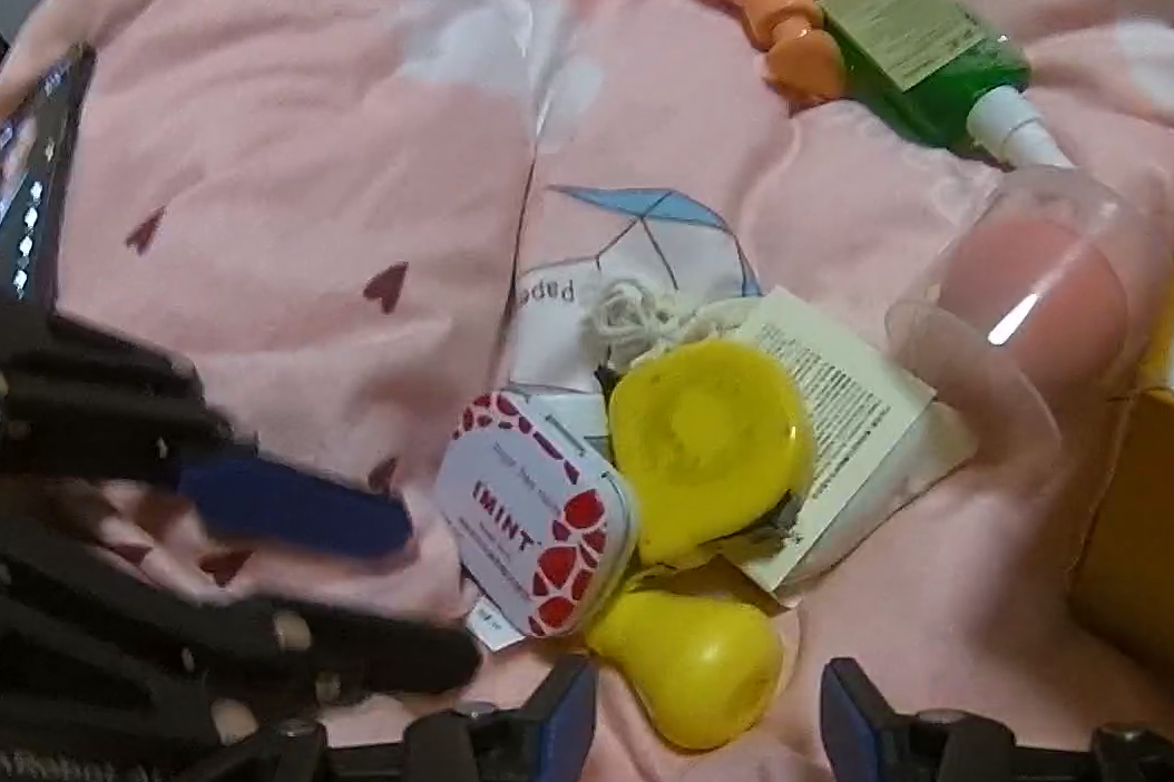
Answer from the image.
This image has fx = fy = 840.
[INFO] est. distance the yellow bottle @ <702, 664> to the pink bedspread @ <404, 26>: 23.4 centimeters
[INFO] estimated width of the yellow bottle @ <702, 664>: 3.5 centimeters
[INFO] the pink bedspread vs the yellow bottle @ <702, 664> nearer: the yellow bottle
